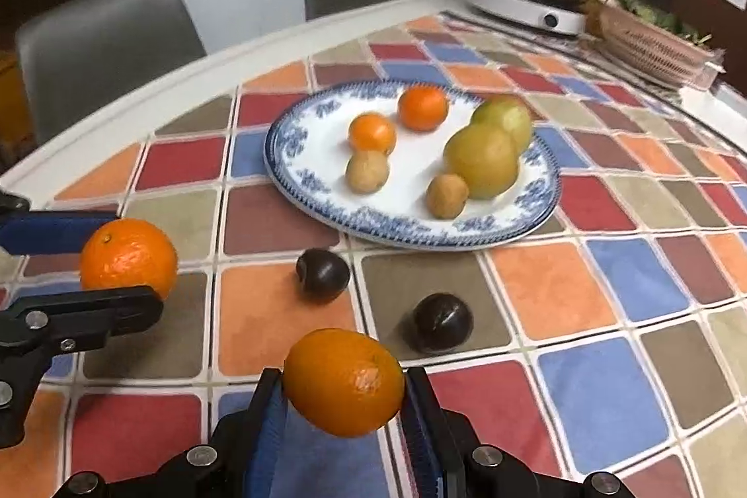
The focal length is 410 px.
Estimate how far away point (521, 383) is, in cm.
17.5
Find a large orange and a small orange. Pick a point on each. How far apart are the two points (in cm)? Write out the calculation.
Large orange: at (342, 380), depth ≈ 9.9 cm
Small orange: at (125, 252), depth ≈ 12.7 cm
Difference in the image plane ≈ 8.3 cm
Depth difference = 12.7 - 9.9 = 2.8 cm
Distance = sqrt(difference in the image plane^2 + depth difference^2) = sqrt(8.3^2 + 2.8^2) = 8.8 cm
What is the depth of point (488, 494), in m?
0.067
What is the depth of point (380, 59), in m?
0.434
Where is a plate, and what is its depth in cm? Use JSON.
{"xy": [305, 147], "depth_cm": 28.6}
